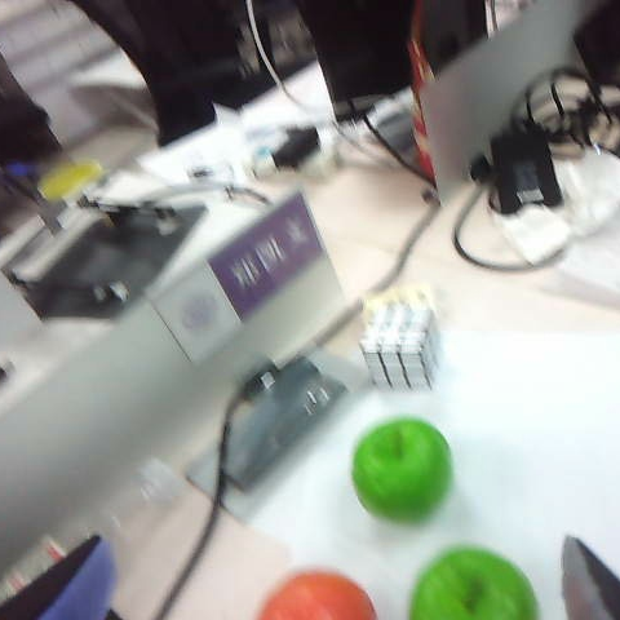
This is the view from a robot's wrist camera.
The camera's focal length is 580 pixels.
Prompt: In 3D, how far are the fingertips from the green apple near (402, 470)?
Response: 33.7 centimeters

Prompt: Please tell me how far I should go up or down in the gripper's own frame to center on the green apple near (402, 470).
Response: down: 22.6 centimeters

